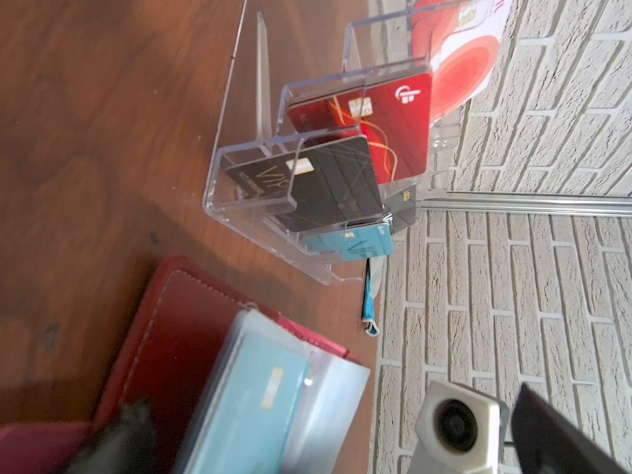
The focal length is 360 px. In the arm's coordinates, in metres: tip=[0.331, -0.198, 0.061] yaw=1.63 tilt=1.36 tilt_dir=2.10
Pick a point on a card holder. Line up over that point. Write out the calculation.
Card holder: at (186, 307)
Going straight down, the gripper lands at: (163, 389)
Gap right in the picture ~ 0.012 m
Gap up in the picture ~ 0.019 m
Picture right, in the arm's axes = (cos(yaw), sin(yaw)) = (cos(1.63), sin(1.63)) = (-0.059, 0.998)
Picture up, in the arm's axes = (-sin(yaw), cos(yaw)) = (-0.998, -0.059)
Move = gap right * picture right + gap up * picture up = 0.012 * (-0.059, 0.998) + 0.019 * (-0.998, -0.059) = (-0.020, 0.011) m
Goal = tip + move = (0.331, -0.198) + (-0.020, 0.011) = (0.311, -0.187) m
Length of the move = sqrt((-0.020)**2 + 0.011**2) = 0.023 m
Lined up before moving (within 0.02 m)? 0.023 >= 0.02, so no
